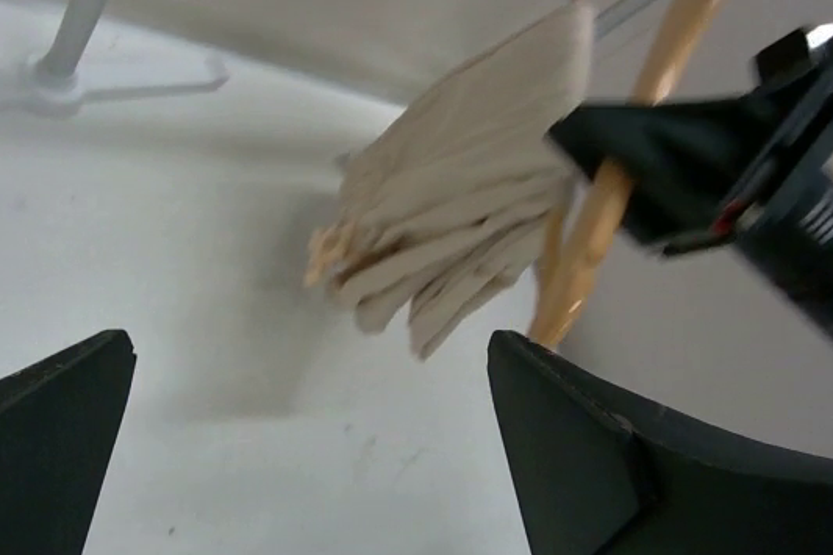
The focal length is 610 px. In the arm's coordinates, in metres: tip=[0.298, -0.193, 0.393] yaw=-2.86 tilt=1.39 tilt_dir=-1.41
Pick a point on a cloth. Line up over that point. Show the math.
Cloth: pixel (479, 221)
Where the gripper would land: (43, 503)
Offset right in the picture ≈ 0.190 m
Offset up in the picture ≈ 0.159 m
Picture right, in the arm's axes = (cos(yaw), sin(yaw)) = (cos(-2.86), sin(-2.86)) = (-0.961, -0.278)
Picture up, in the arm's axes = (-sin(yaw), cos(yaw)) = (0.278, -0.961)
Move = offset right * picture right + offset up * picture up = 0.190 * (-0.961, -0.278) + 0.159 * (0.278, -0.961) = (-0.138, -0.206) m
New position = tip + move = (0.298, -0.193) + (-0.138, -0.206) = (0.160, -0.399) m
Distance to move = sqrt((-0.138)^2 + (-0.206)^2) = 0.248 m
Lined up before the move (within 0.02 m)? 0.248 >= 0.02, so no
